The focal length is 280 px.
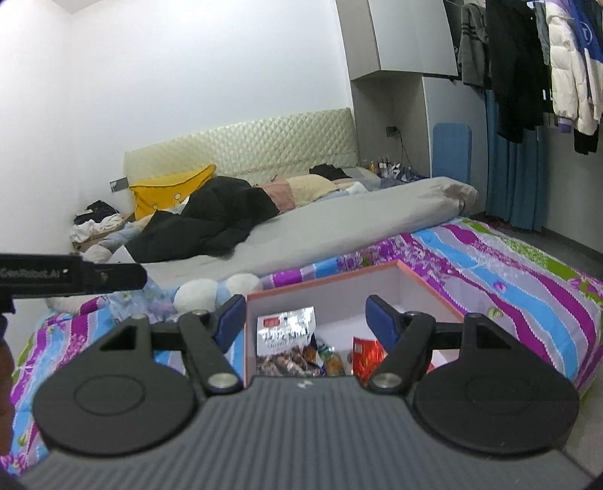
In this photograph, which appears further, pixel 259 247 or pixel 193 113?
pixel 193 113

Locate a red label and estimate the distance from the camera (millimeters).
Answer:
[271, 322], 533 millimeters

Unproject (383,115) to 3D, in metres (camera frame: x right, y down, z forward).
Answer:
(0.643, -0.991, 2.129)

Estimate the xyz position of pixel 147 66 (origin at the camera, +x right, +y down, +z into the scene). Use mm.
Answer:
(-1229, -1299, 1621)

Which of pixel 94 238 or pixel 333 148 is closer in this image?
pixel 94 238

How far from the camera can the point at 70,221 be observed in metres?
1.484

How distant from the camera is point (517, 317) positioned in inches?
16.89

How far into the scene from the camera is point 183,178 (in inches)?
70.60

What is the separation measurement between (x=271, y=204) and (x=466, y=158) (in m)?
1.312

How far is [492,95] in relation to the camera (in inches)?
69.03

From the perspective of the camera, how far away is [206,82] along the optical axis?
1786 mm

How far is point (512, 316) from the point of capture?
434mm

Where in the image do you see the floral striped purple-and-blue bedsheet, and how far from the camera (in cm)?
[528, 287], 52.4 cm

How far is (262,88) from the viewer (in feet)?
6.247

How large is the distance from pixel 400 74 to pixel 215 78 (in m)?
1.373

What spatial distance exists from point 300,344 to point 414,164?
6.499 feet

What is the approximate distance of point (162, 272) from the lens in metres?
0.824

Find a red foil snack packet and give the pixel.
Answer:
(368,354)

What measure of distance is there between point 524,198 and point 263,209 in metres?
2.134

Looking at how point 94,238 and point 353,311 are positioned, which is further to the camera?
point 94,238
